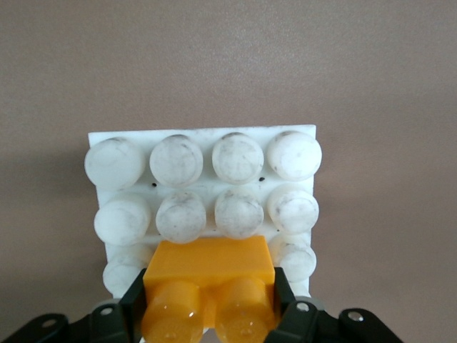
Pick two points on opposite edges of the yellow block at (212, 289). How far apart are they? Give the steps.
Real size ~ 6.0 cm
Opposite edges: (145, 292), (272, 288)
Size in pixels = sqrt((272 - 145)**2 + (292 - 288)**2) = 127 px
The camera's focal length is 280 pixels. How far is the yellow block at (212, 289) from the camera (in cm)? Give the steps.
Distance from the camera = focal length * real size / size in pixels = 280 * 6.0 / 127 = 13.2 cm
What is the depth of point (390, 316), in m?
0.207
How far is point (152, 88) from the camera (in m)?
0.152
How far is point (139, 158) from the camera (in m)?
0.147
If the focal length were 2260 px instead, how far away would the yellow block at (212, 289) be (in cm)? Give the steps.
Distance from the camera = focal length * real size / size in pixels = 2260 * 6.0 / 127 = 106.8 cm
